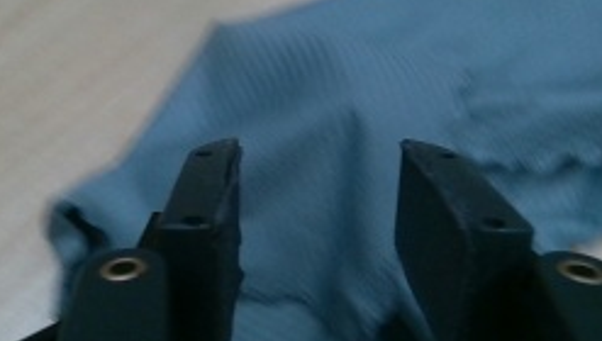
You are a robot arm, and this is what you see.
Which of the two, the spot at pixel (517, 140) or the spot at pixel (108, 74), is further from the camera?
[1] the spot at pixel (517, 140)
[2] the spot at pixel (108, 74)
[2]
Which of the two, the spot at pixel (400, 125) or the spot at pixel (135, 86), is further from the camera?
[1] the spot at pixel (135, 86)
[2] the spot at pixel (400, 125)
[1]
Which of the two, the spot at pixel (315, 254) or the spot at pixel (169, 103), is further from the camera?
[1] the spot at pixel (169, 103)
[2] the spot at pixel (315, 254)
[1]
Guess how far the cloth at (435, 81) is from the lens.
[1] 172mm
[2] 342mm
[1]
